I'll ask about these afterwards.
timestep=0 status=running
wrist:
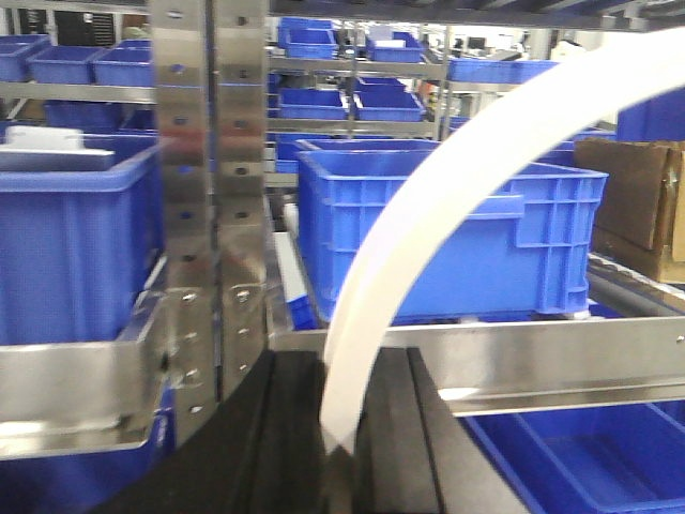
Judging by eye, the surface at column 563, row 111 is 8.2cm from the camera.
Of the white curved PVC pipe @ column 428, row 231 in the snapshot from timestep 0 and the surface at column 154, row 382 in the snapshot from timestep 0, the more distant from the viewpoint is the surface at column 154, row 382 in the snapshot from timestep 0.
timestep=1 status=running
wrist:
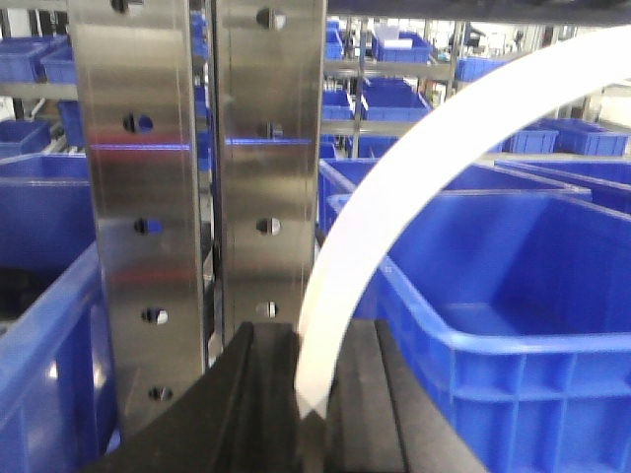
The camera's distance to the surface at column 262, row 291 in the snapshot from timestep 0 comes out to 59.2cm.
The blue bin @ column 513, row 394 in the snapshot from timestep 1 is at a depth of 25.3cm.
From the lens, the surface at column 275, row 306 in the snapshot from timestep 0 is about 58.7cm away.
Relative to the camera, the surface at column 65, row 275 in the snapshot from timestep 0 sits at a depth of 46.9cm.
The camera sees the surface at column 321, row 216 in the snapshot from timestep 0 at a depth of 62.7cm.
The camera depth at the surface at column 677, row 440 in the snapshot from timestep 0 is 95.8cm.
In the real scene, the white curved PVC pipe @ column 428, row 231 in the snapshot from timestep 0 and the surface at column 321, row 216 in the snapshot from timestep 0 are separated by 54.2cm, point to point.
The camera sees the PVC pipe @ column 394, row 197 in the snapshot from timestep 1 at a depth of 10.1cm.
